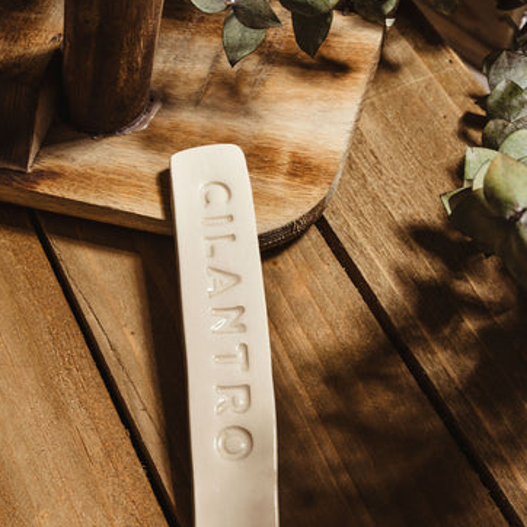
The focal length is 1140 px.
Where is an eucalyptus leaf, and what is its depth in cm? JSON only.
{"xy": [239, 40], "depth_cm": 32.7}
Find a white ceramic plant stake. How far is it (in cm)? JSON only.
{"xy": [227, 390], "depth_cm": 29.7}
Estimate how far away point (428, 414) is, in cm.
30.6
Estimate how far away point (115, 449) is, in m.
0.299
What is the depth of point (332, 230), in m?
0.335
